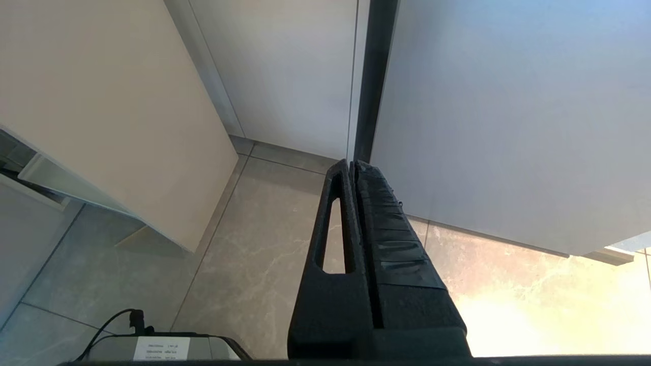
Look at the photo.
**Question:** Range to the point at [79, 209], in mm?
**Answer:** 973 millimeters.

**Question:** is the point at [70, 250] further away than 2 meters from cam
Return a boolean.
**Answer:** False

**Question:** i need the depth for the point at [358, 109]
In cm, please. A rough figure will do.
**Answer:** Maybe 71 centimeters.

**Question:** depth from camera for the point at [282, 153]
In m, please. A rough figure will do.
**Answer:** Its depth is about 1.03 meters.

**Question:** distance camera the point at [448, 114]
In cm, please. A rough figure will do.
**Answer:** Roughly 52 centimeters.

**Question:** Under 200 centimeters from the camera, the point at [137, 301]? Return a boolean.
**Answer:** True

